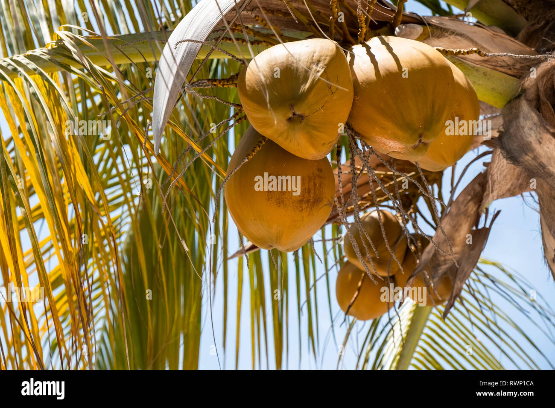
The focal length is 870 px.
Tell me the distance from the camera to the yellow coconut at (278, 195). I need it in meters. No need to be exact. I'd estimate 1.5 metres.
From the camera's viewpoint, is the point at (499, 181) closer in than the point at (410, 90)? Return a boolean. false
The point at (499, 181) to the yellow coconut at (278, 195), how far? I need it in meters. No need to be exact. Looks like 0.8 metres.
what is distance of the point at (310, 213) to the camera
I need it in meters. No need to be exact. About 1.5 metres from the camera.
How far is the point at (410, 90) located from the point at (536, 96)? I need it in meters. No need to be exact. Roughly 0.6 metres in a straight line.
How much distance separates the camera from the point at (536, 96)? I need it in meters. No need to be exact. Looks like 1.9 metres.
